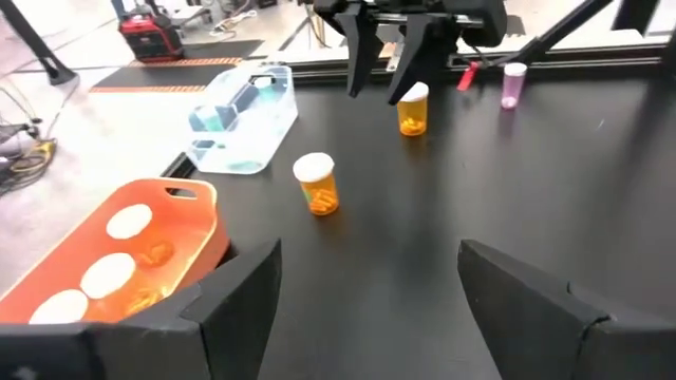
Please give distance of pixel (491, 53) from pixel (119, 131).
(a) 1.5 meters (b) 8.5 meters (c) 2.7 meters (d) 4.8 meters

c

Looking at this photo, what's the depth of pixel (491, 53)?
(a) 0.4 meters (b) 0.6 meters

b

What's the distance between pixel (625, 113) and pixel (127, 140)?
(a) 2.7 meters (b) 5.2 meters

a

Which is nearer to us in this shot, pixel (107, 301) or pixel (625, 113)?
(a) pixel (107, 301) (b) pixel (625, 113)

a

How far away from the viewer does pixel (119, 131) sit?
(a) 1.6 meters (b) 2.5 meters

b

